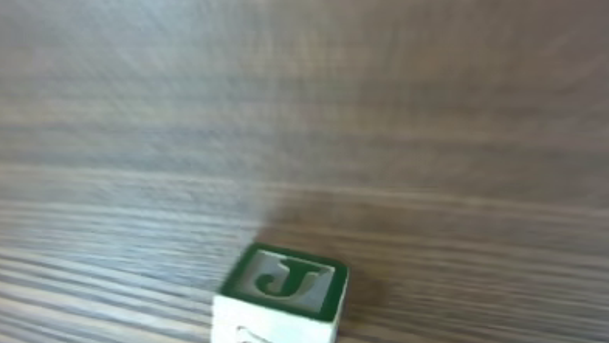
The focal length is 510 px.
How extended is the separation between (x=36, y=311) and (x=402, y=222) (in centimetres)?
14.0

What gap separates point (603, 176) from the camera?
0.124m

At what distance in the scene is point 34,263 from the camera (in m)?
0.170

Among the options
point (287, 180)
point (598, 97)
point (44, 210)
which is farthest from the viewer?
point (44, 210)

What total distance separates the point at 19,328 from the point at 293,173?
133 millimetres

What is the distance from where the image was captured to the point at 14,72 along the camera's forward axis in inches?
5.78

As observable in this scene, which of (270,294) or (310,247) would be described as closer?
(270,294)

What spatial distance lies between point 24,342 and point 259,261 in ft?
0.388

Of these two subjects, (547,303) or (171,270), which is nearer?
(547,303)

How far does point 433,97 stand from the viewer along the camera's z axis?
12.6 centimetres

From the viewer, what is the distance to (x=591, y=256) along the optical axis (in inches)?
5.14

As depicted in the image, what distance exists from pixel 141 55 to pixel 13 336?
0.131 meters

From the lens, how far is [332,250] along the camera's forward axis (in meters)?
0.144

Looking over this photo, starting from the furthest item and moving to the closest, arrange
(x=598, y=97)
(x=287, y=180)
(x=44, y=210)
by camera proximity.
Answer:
1. (x=44, y=210)
2. (x=287, y=180)
3. (x=598, y=97)

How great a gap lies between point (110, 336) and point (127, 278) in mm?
28

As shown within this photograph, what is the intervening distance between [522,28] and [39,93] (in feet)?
0.432

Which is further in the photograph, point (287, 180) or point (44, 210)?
point (44, 210)

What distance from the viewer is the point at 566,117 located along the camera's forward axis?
122mm

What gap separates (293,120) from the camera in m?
0.135

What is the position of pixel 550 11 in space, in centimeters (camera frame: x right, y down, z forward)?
(5.2, -3.4, 11.7)

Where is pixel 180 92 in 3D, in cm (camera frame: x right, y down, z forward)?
(-3.5, -2.2, 13.8)

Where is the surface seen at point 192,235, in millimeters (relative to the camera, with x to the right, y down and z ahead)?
(-35, 20, 152)

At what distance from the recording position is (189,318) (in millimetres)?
163
